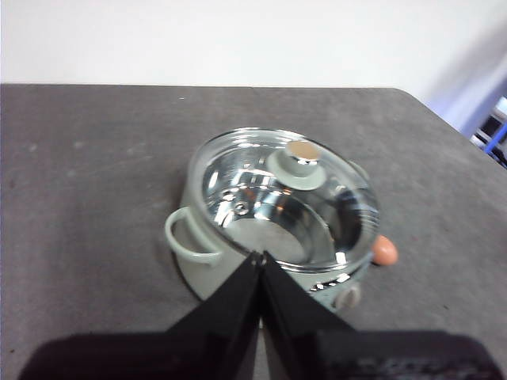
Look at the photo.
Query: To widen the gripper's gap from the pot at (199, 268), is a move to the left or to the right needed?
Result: Right
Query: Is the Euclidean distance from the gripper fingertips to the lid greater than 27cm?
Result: Yep
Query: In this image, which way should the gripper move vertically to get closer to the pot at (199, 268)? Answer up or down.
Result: Down
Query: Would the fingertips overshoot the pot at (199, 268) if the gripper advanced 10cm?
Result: Nope
